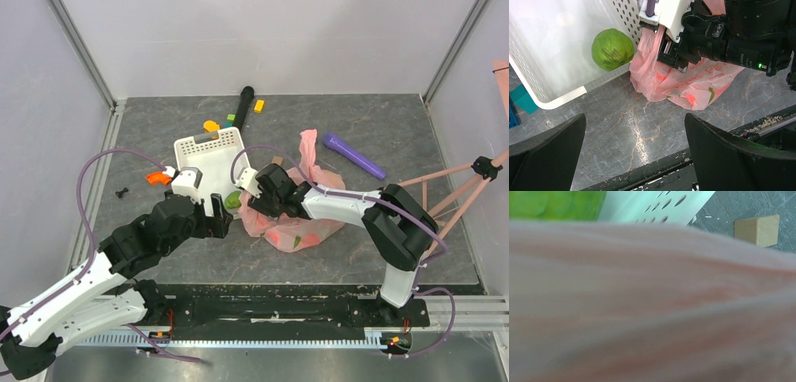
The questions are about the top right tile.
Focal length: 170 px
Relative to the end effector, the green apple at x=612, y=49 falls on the left.
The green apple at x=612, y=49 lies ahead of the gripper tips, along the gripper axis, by 6.0 in.
